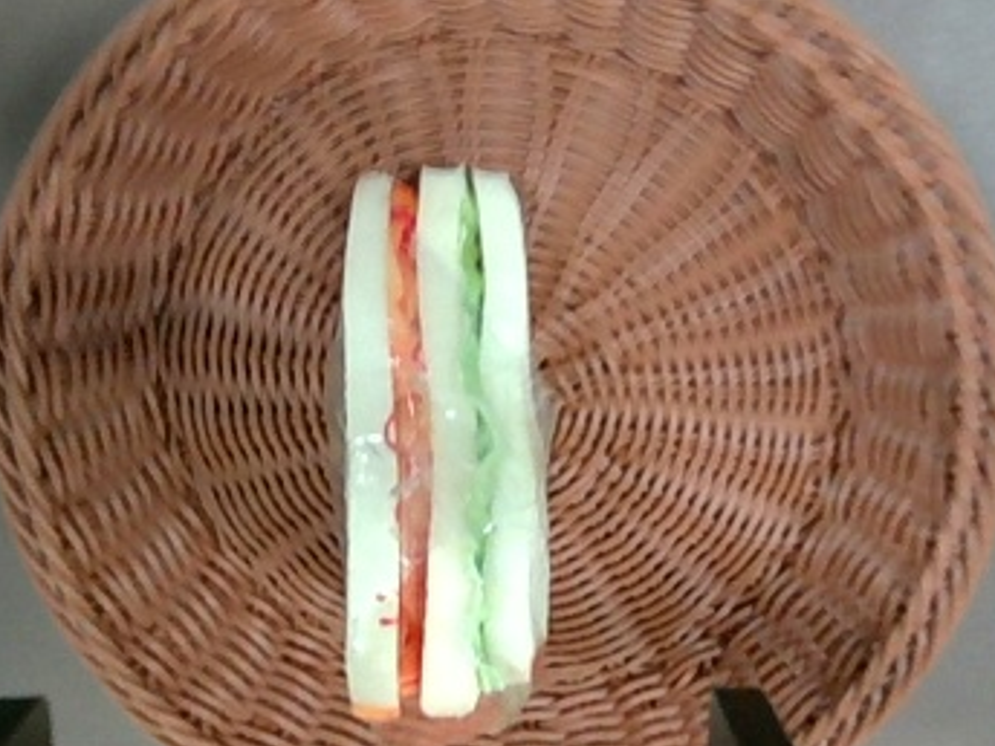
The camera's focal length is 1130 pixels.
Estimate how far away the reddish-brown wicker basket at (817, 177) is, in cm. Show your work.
True size ~ 28.7 cm
Edge pixels: (101, 676), (897, 79)
Size in the image = sqrt((897 - 101)**2 + (676 - 79)**2) = 995 px
Distance from the camera = focal length * true size / size in the image = 1130 * 28.7 / 995 = 32.6 cm
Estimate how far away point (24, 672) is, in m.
0.41
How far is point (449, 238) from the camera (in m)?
0.30
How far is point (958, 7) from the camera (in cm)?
33.0
